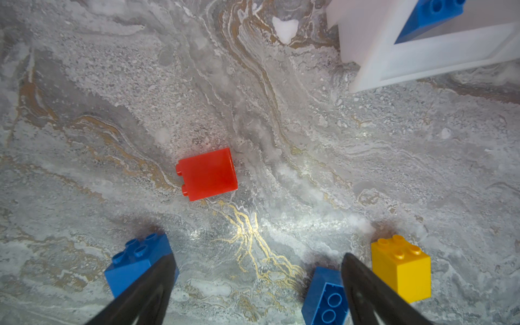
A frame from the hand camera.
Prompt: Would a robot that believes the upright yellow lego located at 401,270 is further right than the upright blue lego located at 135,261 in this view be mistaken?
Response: No.

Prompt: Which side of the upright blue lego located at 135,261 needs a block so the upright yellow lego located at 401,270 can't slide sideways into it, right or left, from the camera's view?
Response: Right.

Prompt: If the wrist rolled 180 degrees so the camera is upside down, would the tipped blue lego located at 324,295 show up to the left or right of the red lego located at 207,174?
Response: Left.

